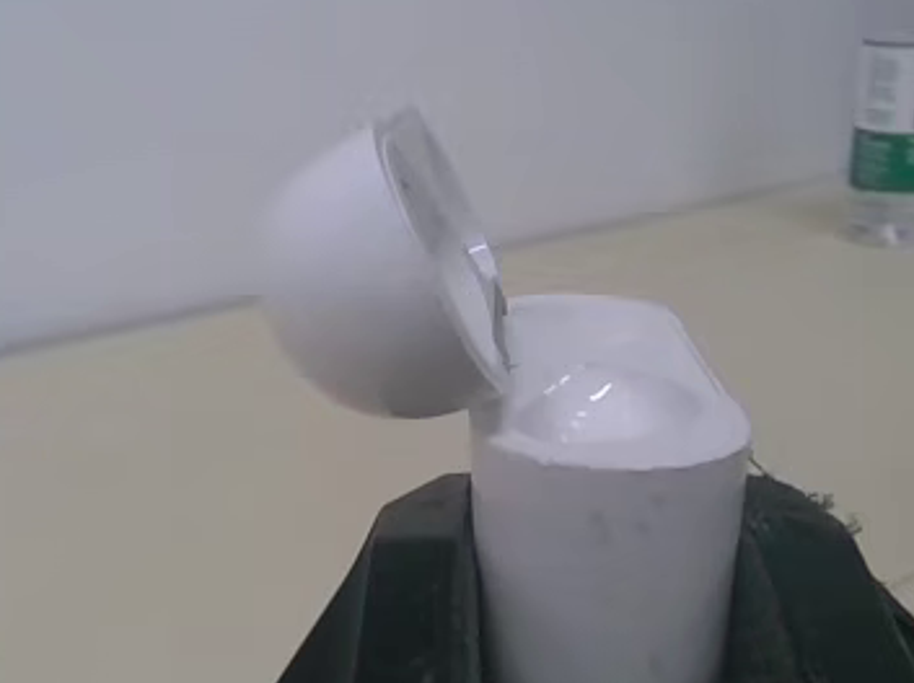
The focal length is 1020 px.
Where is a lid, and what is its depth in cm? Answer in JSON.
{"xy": [384, 291], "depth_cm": 6.7}
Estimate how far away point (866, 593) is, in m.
0.070
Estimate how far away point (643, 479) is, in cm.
7.0
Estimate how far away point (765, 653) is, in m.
0.071
